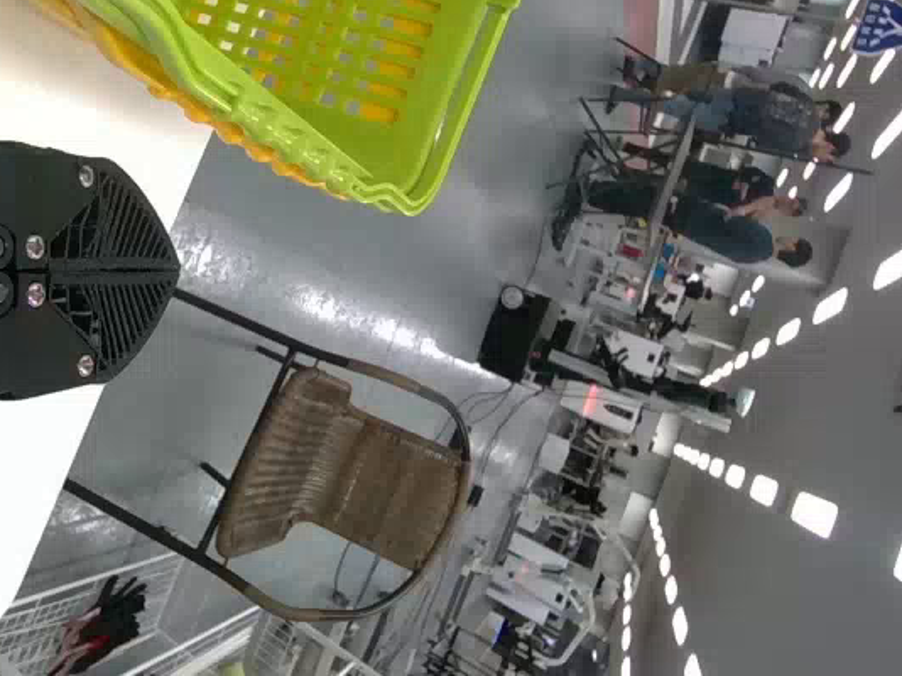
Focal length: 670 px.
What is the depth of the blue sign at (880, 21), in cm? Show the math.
Actual size ≈ 37.8 cm
Edge pixels: (880, 0), (880, 51)
Apparent size = 51 − 0 = 51 px
Distance from the camera = focal length × actual size ÷ apparent size = 670 × 37.8 ÷ 51 = 496.6 cm
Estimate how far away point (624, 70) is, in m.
5.386
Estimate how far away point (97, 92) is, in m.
0.421
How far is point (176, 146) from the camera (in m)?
0.491
